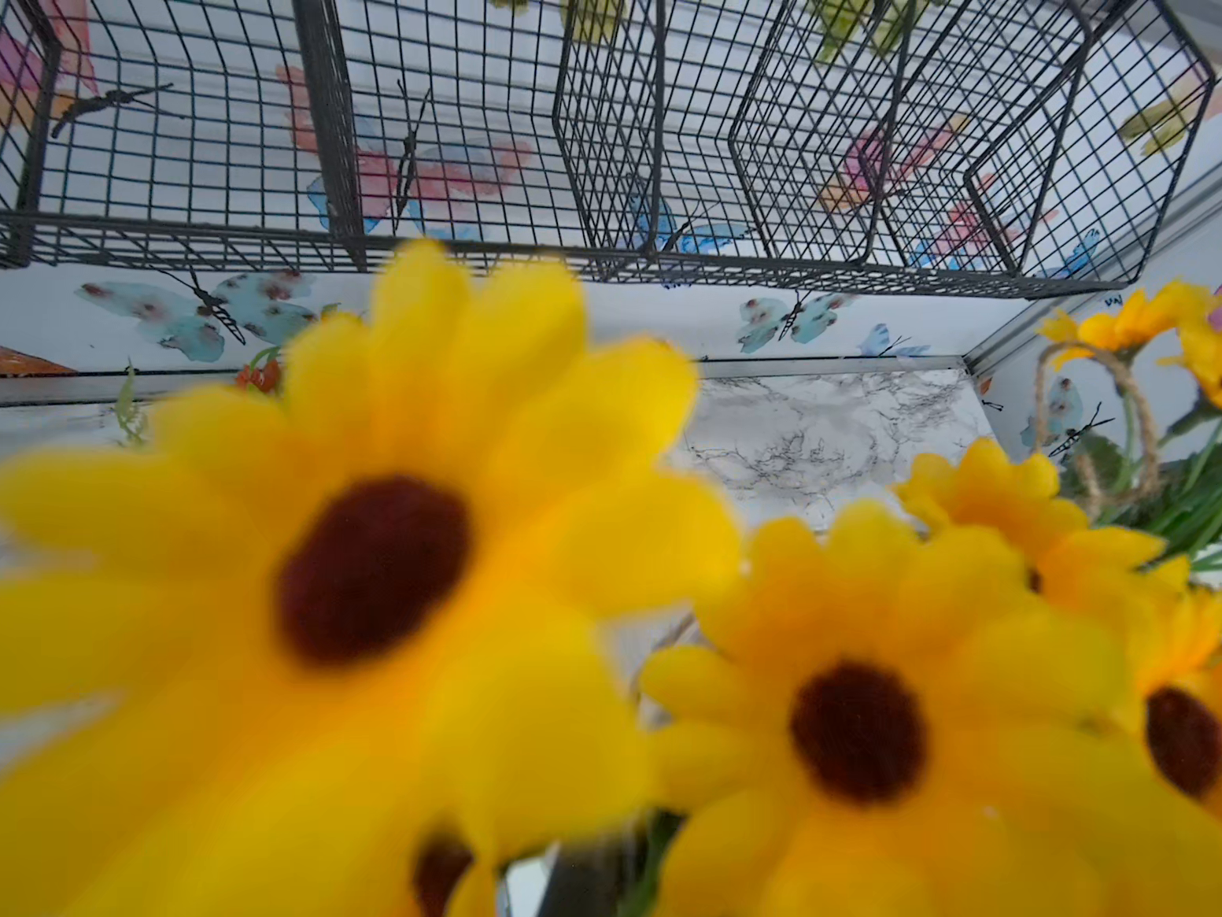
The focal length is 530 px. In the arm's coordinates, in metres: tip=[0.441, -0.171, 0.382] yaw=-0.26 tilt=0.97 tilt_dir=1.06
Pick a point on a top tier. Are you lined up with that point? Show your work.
Top tier: at (854, 146)
Where the gripper would land, going straight down: (468, 763)
Error right in the image ~ 0.210 m
Error up in the image ~ 0.388 m
Image right, in the arm's axes = (cos(yaw), sin(yaw)) = (cos(-0.26), sin(-0.26)) = (0.966, -0.257)
Image up, in the arm's axes = (-sin(yaw), cos(yaw)) = (0.257, 0.966)
Move = error right * image right + error up * image up = 0.210 * (0.966, -0.257) + 0.388 * (0.257, 0.966) = (0.303, 0.321) m
New position = tip + move = (0.441, -0.171) + (0.303, 0.321) = (0.744, 0.150) m
Length of the move = sqrt(0.303**2 + 0.321**2) = 0.441 m
Lined up (within 0.02 m)? 0.441 >= 0.02, so no
